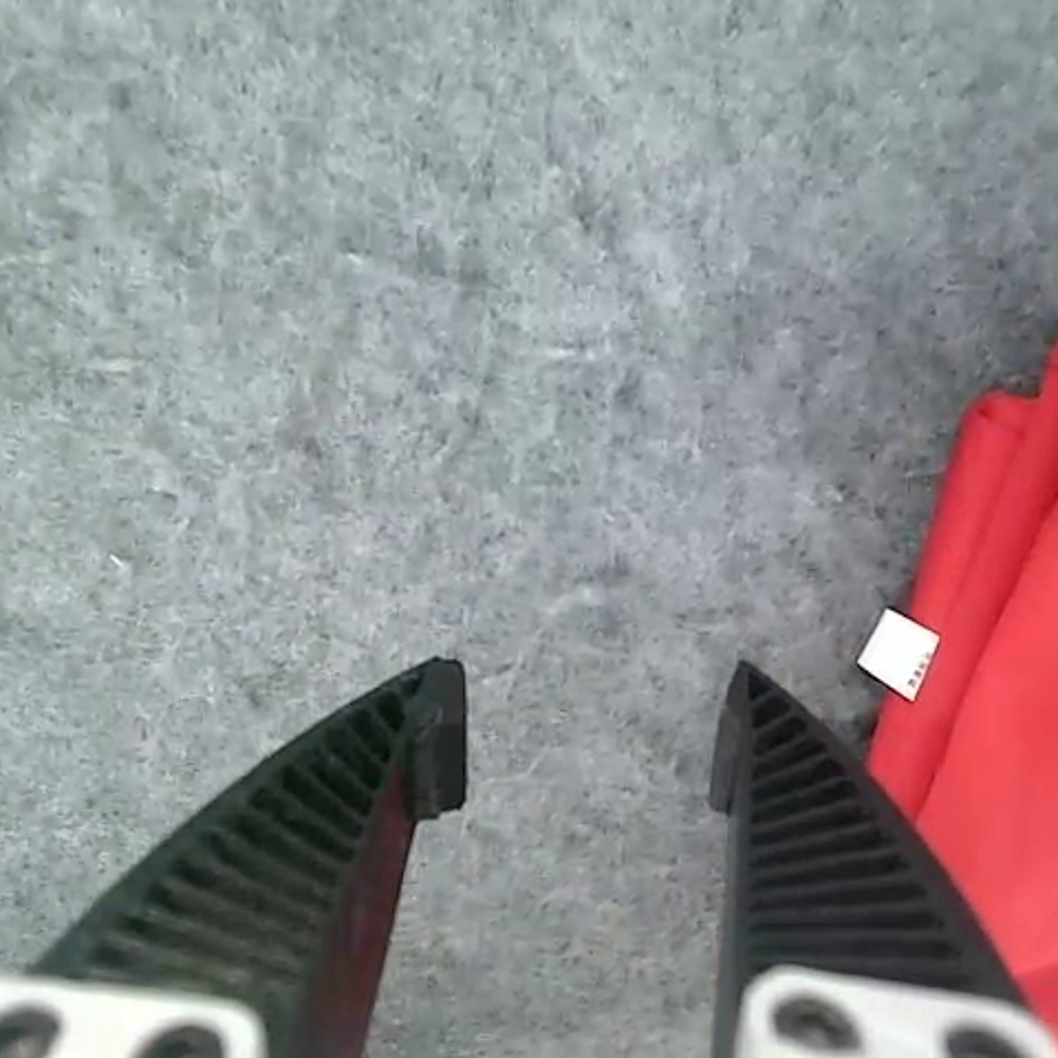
The breadth of the small white tag at (898, 655) is about 0.014 m.
The camera sees the small white tag at (898, 655) at a depth of 0.214 m.
